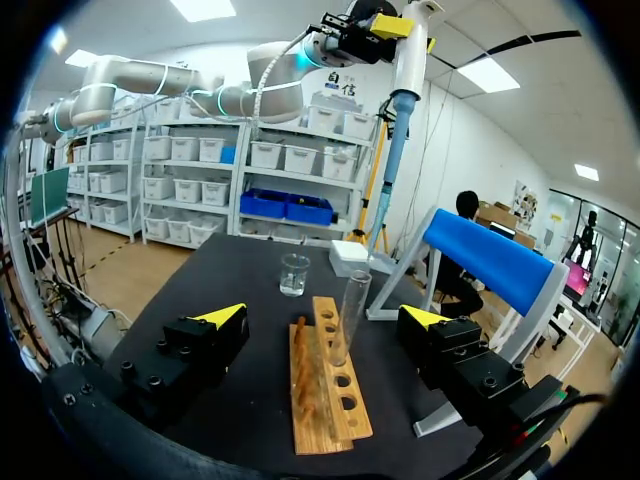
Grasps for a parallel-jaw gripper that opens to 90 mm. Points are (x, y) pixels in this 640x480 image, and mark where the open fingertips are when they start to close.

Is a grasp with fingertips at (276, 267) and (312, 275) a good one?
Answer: Yes

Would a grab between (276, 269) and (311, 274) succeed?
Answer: Yes

